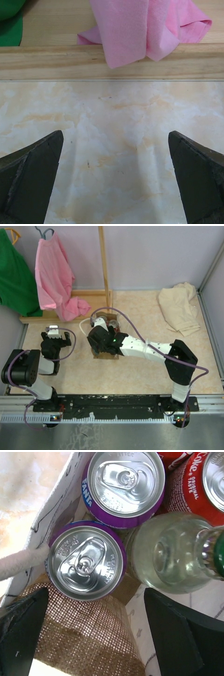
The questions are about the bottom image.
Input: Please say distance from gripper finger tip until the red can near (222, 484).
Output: 118 mm
